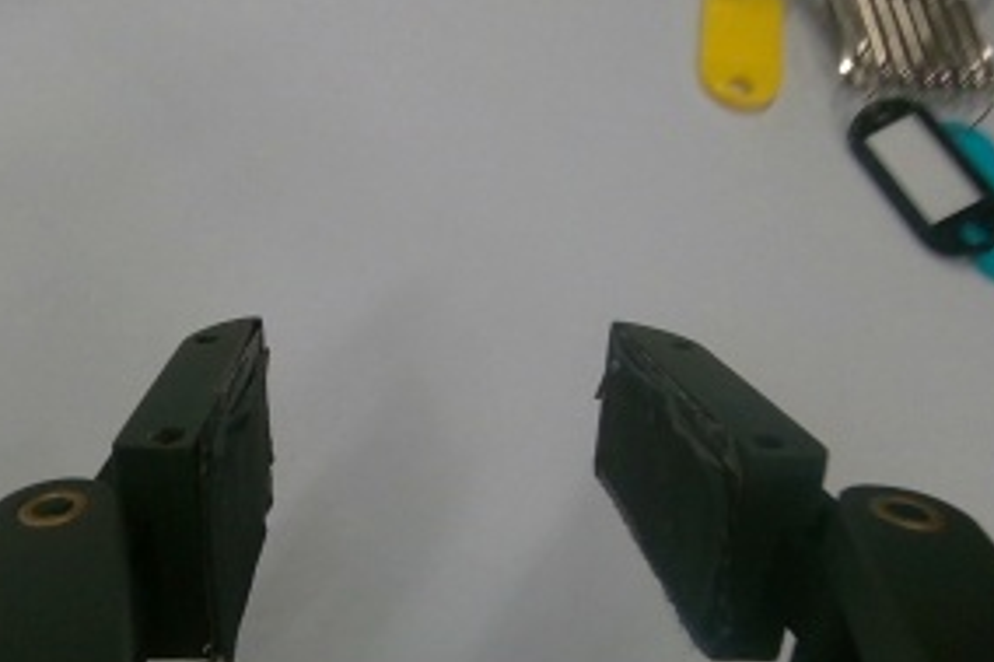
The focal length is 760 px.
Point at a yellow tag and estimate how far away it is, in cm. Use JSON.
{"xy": [740, 54], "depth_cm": 20.1}
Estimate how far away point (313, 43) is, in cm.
18.8
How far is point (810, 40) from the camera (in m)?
0.21
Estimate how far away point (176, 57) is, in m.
0.18
